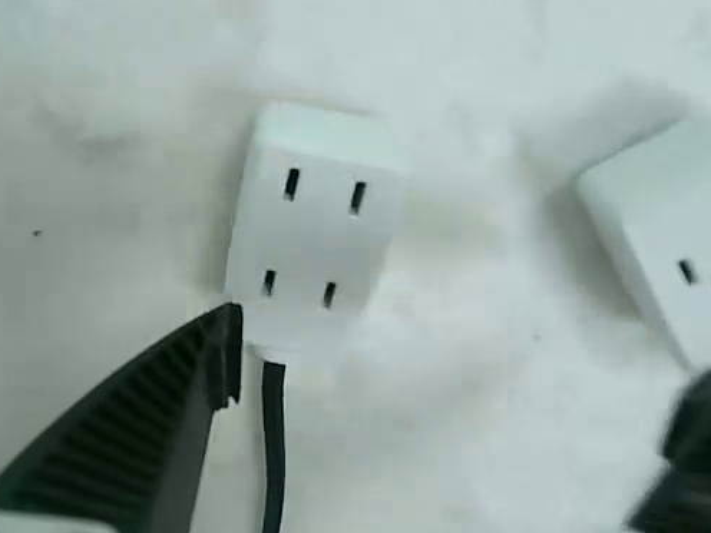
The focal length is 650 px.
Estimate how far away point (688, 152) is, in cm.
12.8
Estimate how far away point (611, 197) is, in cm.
13.4
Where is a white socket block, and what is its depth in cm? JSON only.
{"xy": [661, 201], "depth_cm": 12.9}
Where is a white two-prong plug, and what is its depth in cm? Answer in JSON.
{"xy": [324, 175], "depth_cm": 13.3}
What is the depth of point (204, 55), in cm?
13.3
